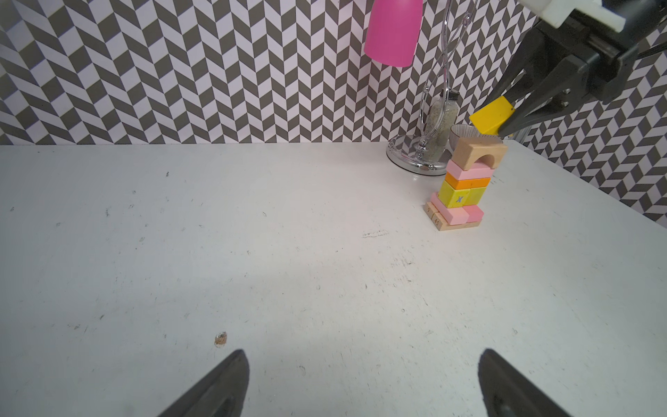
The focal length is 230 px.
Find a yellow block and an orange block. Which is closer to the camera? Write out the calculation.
Yellow block: at (490, 117), depth ≈ 27.1 cm
Orange block: at (459, 184), depth ≈ 33.0 cm
Compare the depths: 27.1 < 33.0
Closer: yellow block
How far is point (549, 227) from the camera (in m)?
0.411
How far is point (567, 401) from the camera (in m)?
0.209
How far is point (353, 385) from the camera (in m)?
0.194
